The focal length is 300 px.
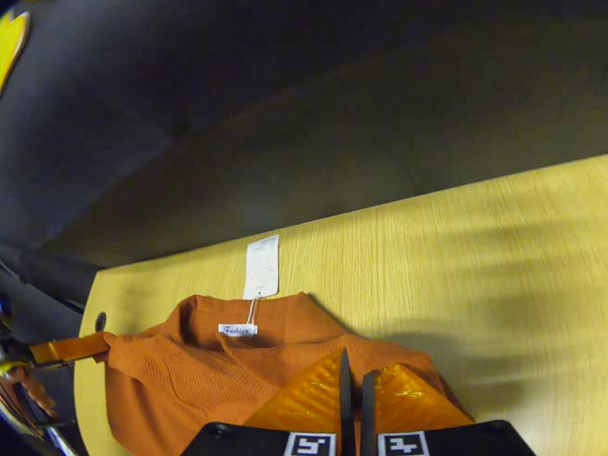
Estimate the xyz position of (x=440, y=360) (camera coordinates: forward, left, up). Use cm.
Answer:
(18.9, -10.1, -11.8)

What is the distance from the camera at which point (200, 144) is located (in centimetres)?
20.4

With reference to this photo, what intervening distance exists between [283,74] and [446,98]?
108 millimetres

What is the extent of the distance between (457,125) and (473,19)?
100 millimetres

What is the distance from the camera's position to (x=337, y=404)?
9.0 centimetres

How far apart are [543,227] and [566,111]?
0.126 m

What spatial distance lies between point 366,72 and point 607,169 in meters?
0.309

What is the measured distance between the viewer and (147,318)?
396mm

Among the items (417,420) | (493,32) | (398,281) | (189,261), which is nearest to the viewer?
(417,420)

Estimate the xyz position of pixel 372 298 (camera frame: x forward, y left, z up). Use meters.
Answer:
(0.254, -0.060, -0.072)

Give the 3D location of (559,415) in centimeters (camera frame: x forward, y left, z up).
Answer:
(10.8, -17.3, -16.0)

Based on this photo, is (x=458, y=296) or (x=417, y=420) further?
(x=458, y=296)

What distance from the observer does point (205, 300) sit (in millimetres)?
335

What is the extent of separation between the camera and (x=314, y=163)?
0.238m

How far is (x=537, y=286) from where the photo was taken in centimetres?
18.2

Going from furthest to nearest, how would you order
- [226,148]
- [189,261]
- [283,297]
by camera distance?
[189,261], [283,297], [226,148]

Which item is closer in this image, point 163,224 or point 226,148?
point 226,148

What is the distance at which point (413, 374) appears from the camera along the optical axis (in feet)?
0.348

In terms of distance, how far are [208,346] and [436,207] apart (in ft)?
0.995

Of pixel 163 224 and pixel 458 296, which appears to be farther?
pixel 163 224

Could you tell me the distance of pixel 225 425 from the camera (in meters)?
0.070

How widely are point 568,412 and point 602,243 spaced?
17.5 centimetres

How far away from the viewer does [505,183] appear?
0.844 feet
